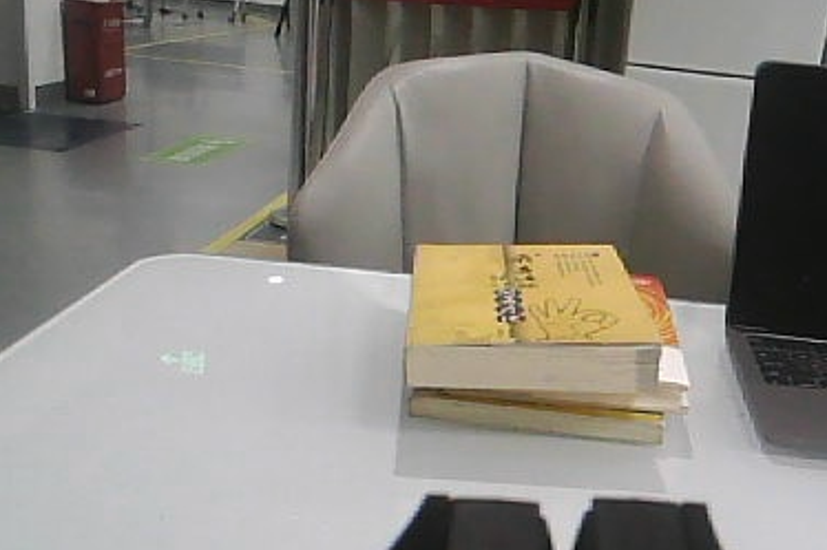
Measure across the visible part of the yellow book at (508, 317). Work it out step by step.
Physical size ≈ 14.1 cm
Opposite edges: (410, 316), (651, 319)
Apparent size = √((651 − 410)² + (319 − 316)²) = 241 px
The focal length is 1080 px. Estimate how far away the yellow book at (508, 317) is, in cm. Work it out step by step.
Depth = focal length × physical size / apparent size = 1080 × 14.1 / 241 = 63.2 cm
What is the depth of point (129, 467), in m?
0.556
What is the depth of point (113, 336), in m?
0.722
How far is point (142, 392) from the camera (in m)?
0.645
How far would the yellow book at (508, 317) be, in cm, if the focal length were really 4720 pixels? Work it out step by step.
Depth = focal length × physical size / apparent size = 4720 × 14.1 / 241 = 276.1 cm
